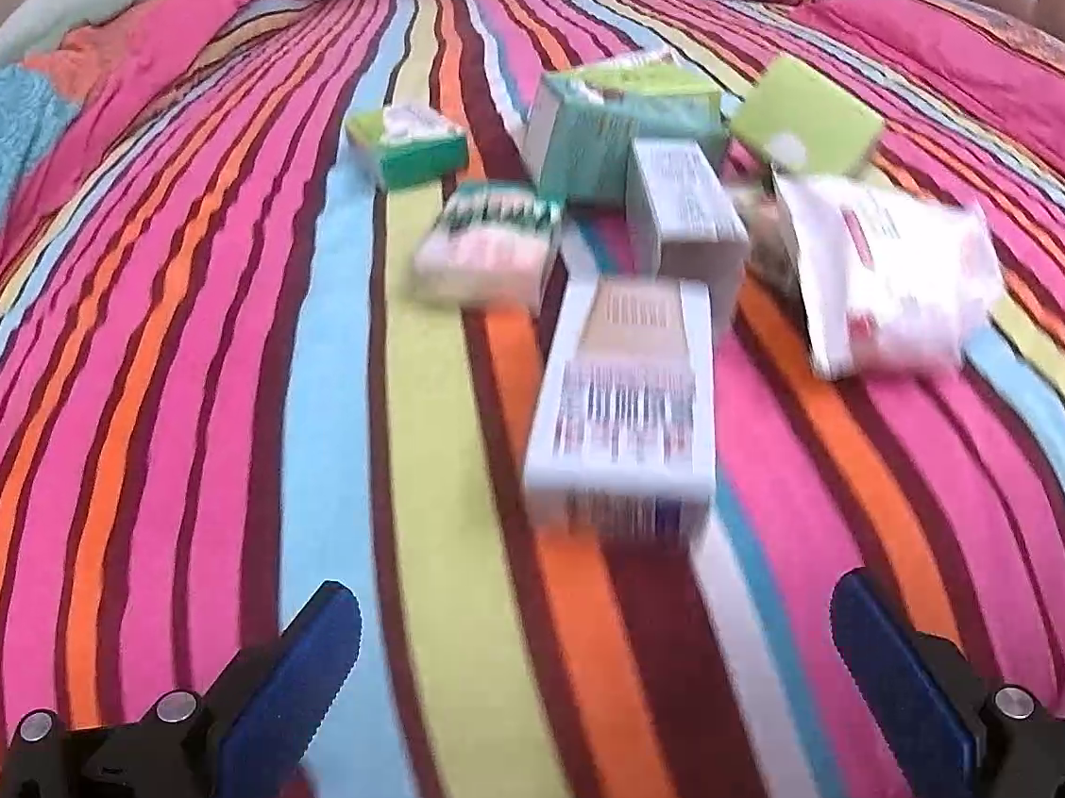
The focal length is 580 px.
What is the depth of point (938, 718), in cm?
6.5
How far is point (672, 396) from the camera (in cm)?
15.1
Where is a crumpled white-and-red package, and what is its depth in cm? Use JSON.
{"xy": [888, 277], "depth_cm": 17.4}
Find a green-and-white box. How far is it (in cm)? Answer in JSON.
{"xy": [407, 141], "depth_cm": 27.5}
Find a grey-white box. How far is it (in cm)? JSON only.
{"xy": [685, 211], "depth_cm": 18.3}
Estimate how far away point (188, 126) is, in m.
0.407
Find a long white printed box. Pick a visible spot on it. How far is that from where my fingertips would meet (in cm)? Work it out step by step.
Where the fingertips would meet: pixel (592, 580), depth ≈ 13.1 cm
Long white printed box: pixel (629, 400), depth ≈ 15.0 cm
Forward = object depth - fingertip depth = 15.0 - 13.1 = 1.9 cm
Right of the fingertips ≈ 1.0 cm
Down from the fingertips ≈ -4.2 cm
Total distance = sqrt(forward^2 + right^2 + down^2) = sqrt(1.9^2 + 1.0^2 + (-4.2)^2) = 4.7 cm
